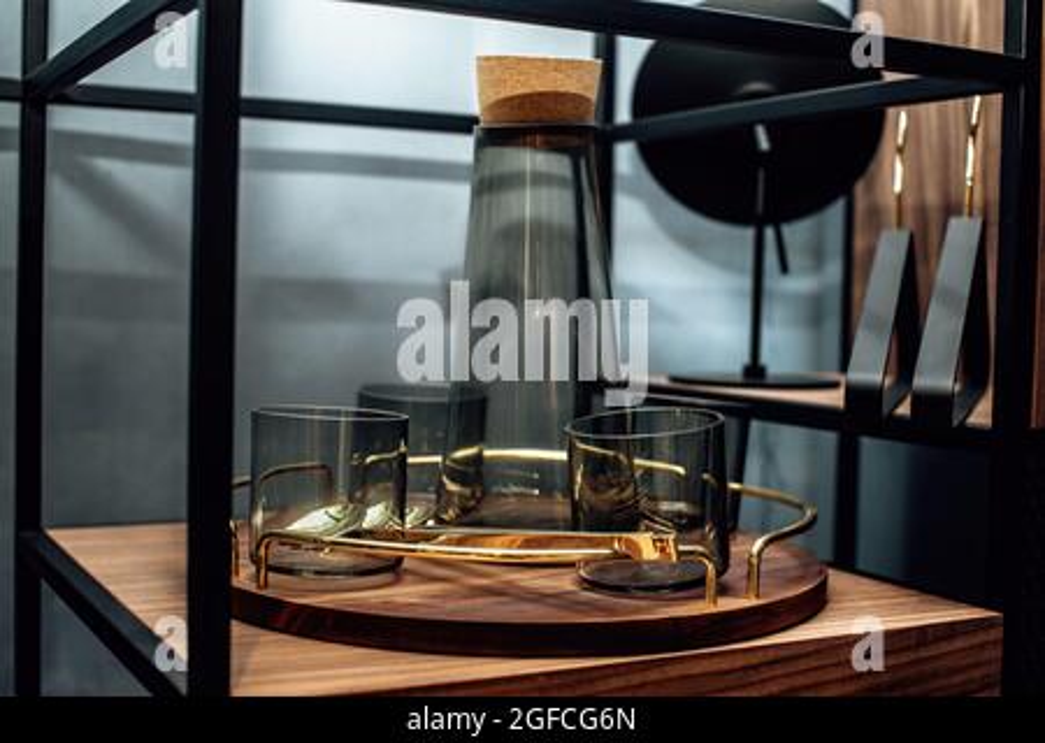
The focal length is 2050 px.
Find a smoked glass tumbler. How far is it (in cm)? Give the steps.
Position in the image: (651, 491)
Edge pixels: (632, 409), (676, 588)
Span in the image = √((676 - 632)² + (588 - 409)²) = 184 px
Actual span ≈ 9.8 cm
Distance from the camera = focal length · actual span / span in the image = 2050 · 9.8 / 184 = 109.2 cm
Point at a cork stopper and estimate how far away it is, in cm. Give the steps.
Position in the image: (537, 89)
Edge pixels: (479, 89), (597, 91)
Span in the image = √((597 - 479)² + (91 - 89)²) = 118 px
Actual span ≈ 6.9 cm
Distance from the camera = focal length · actual span / span in the image = 2050 · 6.9 / 118 = 119.9 cm
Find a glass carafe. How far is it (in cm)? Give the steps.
Position in the image: (549, 323)
Edge pixels: (512, 528), (549, 128)
Span in the image = √((549 - 512)² + (528 - 128)²) = 402 px
Actual span ≈ 23.6 cm
Distance from the camera = focal length · actual span / span in the image = 2050 · 23.6 / 402 = 120.3 cm
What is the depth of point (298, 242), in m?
1.457
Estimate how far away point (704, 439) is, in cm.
109.5
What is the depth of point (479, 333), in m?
1.209
